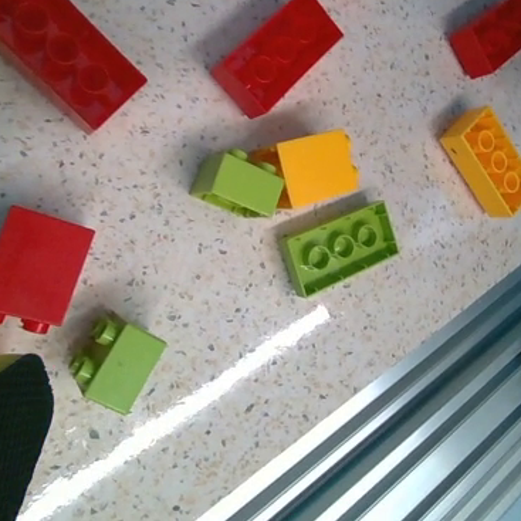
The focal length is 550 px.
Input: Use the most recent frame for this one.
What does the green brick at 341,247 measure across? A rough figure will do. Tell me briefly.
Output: The green brick at 341,247 measures 33 millimetres across.
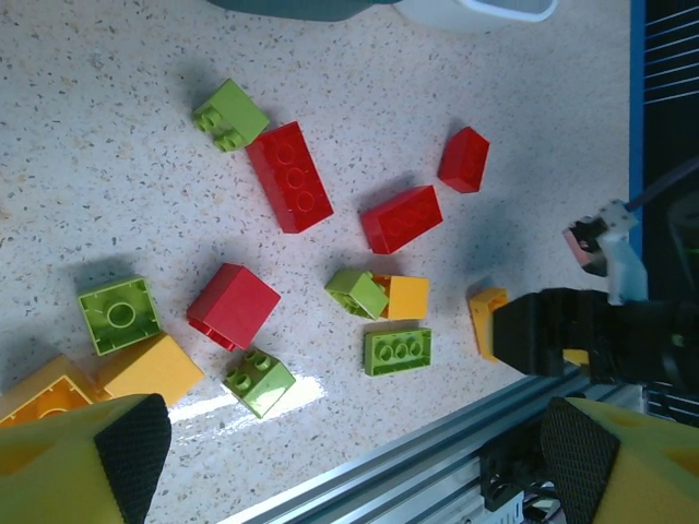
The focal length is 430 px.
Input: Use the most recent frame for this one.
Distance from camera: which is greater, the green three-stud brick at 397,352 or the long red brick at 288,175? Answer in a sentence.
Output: For the green three-stud brick at 397,352 versus the long red brick at 288,175, the deeper object is the green three-stud brick.
